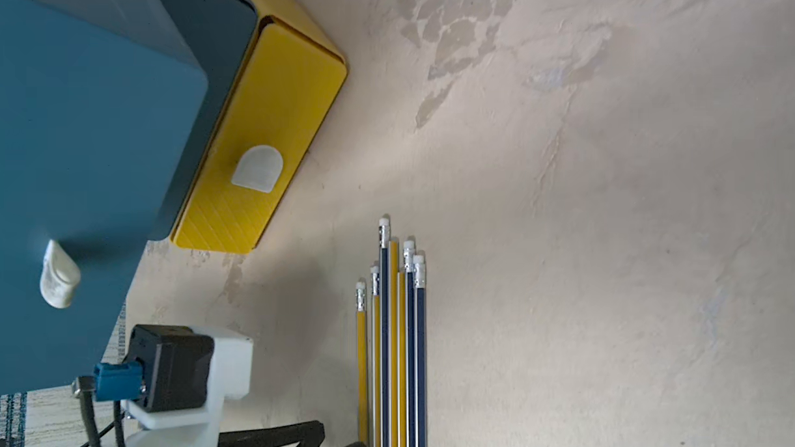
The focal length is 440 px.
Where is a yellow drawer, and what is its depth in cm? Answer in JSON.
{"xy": [294, 74], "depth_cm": 30.8}
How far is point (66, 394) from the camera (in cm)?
64.1
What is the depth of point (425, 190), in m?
0.28
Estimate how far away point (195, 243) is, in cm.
36.7
